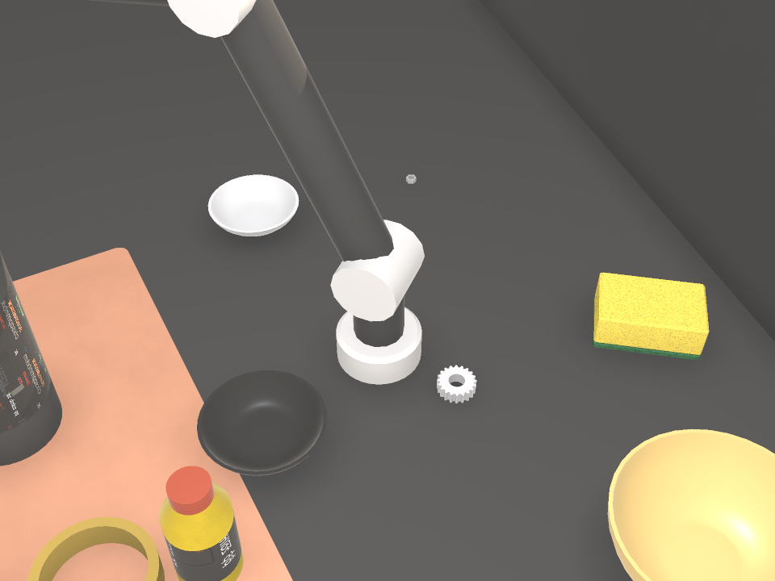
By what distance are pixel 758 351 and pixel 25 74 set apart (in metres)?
0.907

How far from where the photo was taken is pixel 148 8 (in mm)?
1281

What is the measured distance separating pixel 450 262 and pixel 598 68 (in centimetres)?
29.6

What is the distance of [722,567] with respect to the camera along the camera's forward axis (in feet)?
2.251

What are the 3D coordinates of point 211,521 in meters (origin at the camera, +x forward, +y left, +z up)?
(0.625, 0.117, -0.155)

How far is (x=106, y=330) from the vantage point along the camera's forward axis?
2.816 ft

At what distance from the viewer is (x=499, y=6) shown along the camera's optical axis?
123.8cm

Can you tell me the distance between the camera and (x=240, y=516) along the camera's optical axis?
2.366 feet

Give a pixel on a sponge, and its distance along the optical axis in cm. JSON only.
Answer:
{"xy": [650, 315], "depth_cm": 81.8}

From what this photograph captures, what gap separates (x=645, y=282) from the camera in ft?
2.783

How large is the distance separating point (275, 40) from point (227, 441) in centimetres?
32.4

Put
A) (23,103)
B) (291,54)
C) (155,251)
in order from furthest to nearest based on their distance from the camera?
(23,103), (155,251), (291,54)

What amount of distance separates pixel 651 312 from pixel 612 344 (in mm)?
46

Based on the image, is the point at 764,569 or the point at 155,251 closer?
the point at 764,569

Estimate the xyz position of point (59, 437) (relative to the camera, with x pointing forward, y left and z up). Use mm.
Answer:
(773, 271, -122)

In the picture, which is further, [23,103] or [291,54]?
[23,103]

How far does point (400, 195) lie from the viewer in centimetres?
99.6

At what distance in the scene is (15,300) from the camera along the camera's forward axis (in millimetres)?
691
